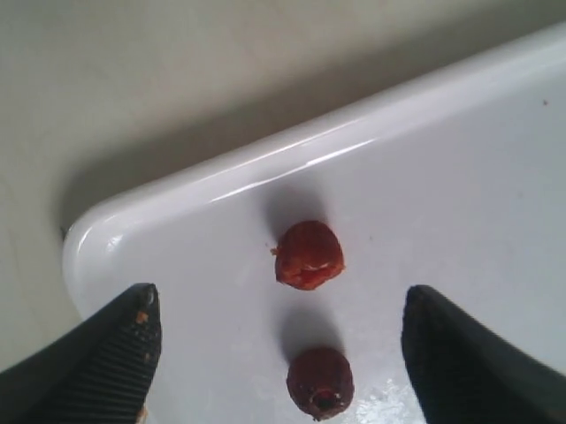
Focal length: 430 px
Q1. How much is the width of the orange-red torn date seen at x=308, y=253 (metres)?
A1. 0.027 m

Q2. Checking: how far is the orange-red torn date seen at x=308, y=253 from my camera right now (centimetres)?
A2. 16.2 cm

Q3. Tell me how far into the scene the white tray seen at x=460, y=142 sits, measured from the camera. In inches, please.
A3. 6.7 in

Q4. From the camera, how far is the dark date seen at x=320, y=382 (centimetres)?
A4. 17.9 cm

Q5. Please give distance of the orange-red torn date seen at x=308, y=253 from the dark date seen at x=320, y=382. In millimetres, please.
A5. 58 mm

